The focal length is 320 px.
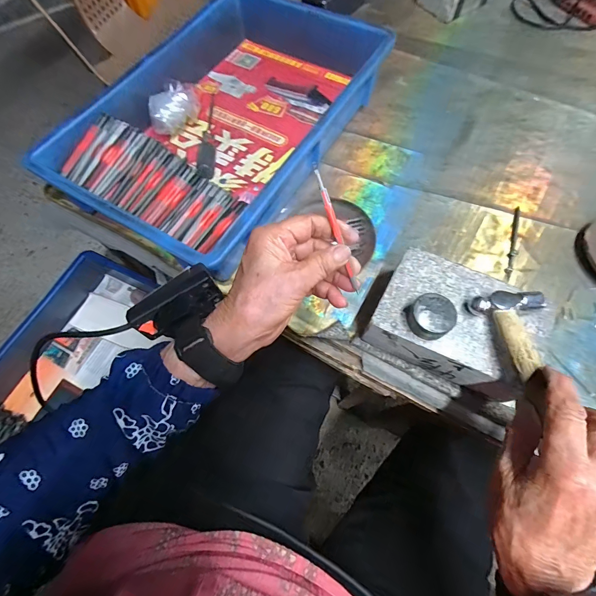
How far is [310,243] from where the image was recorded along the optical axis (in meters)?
0.270

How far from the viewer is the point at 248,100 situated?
505 mm

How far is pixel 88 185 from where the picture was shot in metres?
0.398

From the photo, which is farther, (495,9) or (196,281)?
(495,9)

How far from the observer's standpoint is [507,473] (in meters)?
0.217

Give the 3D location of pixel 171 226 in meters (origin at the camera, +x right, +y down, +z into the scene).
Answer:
(-0.157, -0.089, 0.404)

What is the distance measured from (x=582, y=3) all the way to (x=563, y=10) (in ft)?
0.102

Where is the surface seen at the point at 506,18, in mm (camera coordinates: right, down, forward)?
(362, -487, 555)

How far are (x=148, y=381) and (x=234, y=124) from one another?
0.411 metres

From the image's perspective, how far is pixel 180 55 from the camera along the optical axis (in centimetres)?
48.0

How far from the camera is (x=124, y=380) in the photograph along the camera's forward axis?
0.227m

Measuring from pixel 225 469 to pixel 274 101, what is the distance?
1.695ft

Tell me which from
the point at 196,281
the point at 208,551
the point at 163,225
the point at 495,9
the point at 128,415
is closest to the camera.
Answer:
the point at 128,415

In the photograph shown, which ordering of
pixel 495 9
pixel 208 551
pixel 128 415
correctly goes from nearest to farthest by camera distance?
pixel 128 415
pixel 208 551
pixel 495 9

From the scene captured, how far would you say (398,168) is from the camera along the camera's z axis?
1.468ft

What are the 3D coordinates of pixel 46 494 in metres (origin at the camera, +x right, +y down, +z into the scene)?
(-0.164, 0.128, 0.215)

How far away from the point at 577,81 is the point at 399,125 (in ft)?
0.994

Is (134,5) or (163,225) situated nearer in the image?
(163,225)

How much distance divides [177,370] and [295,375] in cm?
19.4

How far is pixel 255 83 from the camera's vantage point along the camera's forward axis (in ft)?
1.705

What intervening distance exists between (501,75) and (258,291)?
1.883 feet

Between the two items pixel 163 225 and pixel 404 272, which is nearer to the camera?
pixel 404 272

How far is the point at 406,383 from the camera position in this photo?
34.0 cm
